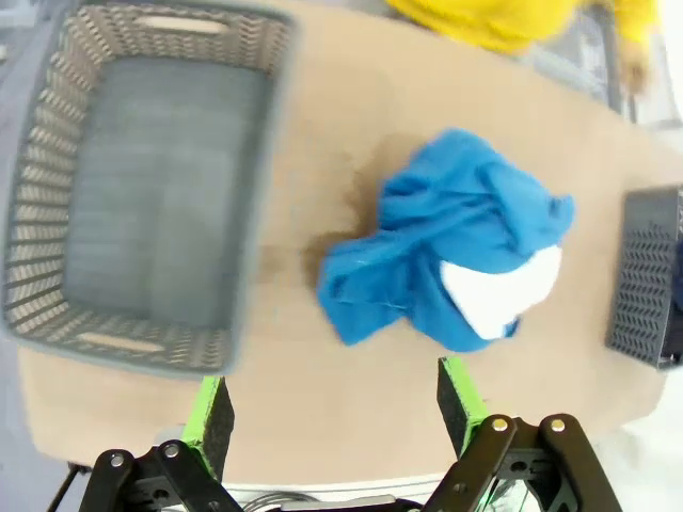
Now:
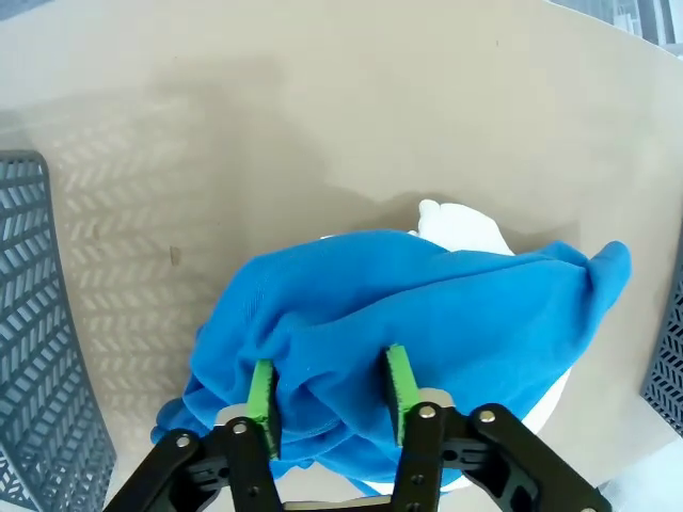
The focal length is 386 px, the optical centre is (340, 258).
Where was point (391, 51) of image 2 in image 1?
[461, 82]
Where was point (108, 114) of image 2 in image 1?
[318, 70]
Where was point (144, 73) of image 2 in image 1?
[343, 57]
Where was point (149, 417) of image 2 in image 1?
[283, 274]
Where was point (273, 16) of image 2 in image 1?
[410, 51]
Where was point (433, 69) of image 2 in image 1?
[480, 95]
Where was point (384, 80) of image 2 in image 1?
[458, 95]
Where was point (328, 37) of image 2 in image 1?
[434, 69]
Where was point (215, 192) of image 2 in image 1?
[372, 127]
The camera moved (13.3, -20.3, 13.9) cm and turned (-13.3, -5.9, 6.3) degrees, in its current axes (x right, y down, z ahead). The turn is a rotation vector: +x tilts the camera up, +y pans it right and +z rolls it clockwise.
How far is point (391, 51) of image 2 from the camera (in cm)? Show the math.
Same point in image 1: (461, 82)
Lens distortion: too large to triangulate
Depth ≈ 21.9 cm
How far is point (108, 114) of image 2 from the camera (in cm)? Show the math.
Same point in image 1: (318, 70)
Lens distortion: too large to triangulate
Depth ≈ 20.2 cm
